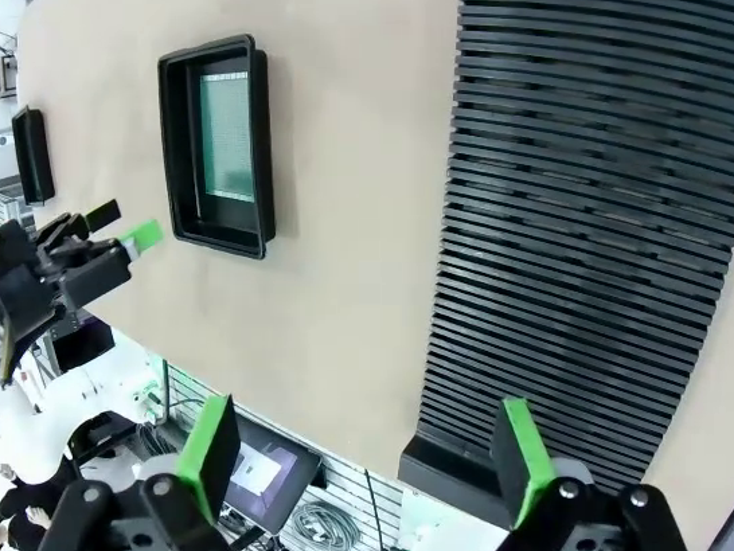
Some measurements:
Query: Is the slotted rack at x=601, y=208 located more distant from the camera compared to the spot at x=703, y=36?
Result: Yep.
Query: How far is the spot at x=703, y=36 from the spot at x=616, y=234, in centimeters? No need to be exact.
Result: 12 cm.
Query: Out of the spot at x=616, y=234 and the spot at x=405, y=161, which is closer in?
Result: The spot at x=616, y=234.
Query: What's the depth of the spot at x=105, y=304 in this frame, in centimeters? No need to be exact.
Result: 72 cm.
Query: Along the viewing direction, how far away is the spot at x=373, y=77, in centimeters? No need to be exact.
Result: 33 cm.
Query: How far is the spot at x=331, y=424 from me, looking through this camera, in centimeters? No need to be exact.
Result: 47 cm.
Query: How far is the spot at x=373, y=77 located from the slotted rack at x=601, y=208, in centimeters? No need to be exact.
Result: 18 cm.
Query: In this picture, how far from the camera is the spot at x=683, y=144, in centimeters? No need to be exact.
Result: 21 cm.
